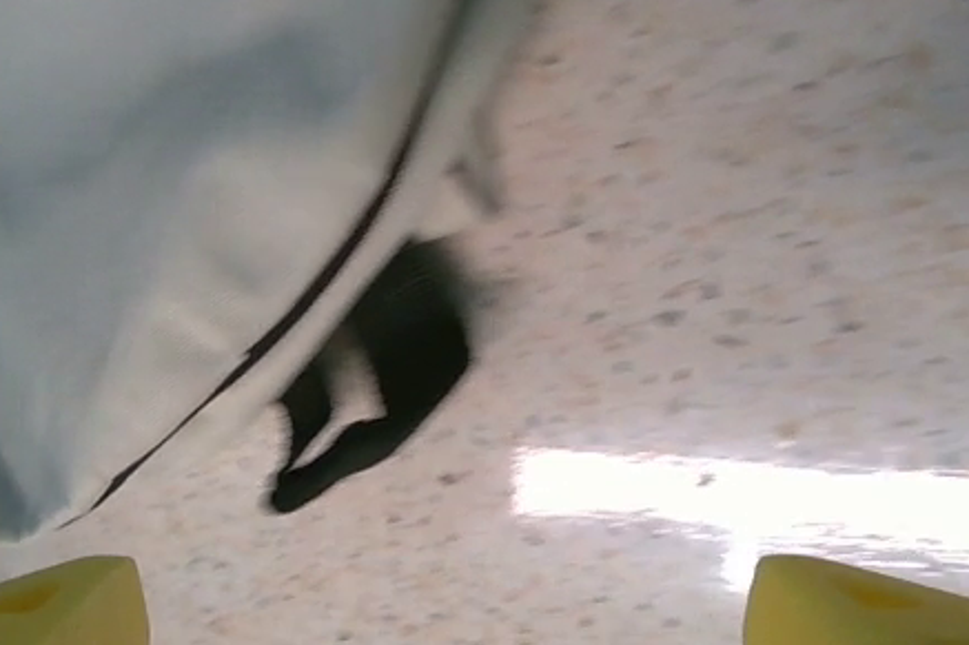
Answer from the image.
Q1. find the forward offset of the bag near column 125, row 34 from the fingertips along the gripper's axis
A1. 13.6 centimetres.

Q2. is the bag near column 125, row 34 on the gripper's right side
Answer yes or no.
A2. No.

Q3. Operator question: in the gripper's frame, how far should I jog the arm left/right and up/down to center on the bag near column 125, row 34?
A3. Left: 7.3 centimetres; up: 3.4 centimetres.

